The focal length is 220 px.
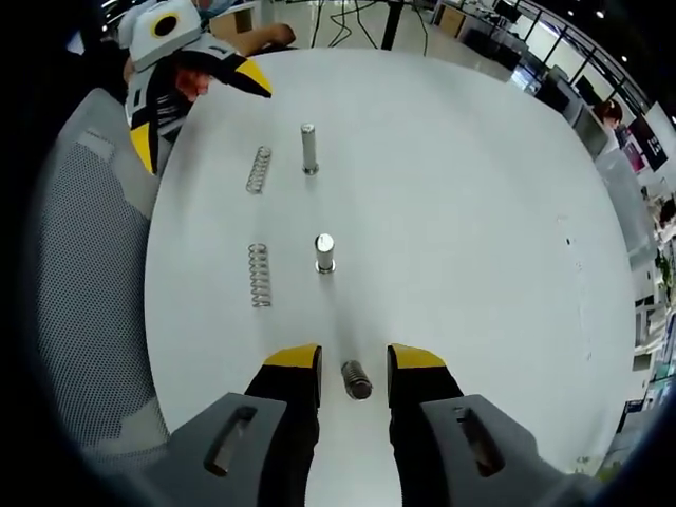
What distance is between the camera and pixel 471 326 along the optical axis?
0.595ft

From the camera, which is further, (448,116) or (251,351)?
(448,116)

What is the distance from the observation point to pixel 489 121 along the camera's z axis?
0.978 ft

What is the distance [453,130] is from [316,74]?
0.24 metres

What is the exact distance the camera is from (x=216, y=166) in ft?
0.70

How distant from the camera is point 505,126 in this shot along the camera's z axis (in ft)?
1.00

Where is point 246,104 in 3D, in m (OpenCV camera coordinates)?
(-0.147, -0.215, 0.254)

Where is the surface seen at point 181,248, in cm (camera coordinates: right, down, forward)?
(-16.7, -0.1, 18.1)

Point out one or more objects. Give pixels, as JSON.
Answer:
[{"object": "spring", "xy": [356, 378]}]

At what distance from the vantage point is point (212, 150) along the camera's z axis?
22.2 centimetres

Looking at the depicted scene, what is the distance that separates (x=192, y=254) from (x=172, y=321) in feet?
0.23

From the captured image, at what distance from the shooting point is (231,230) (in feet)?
0.63

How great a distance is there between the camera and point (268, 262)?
18.5 cm

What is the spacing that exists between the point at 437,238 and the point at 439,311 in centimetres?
7.1

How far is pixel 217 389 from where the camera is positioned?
0.471 feet

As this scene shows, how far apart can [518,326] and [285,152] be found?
0.33 meters

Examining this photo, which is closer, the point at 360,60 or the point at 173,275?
the point at 173,275

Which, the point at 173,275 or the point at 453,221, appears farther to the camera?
the point at 453,221
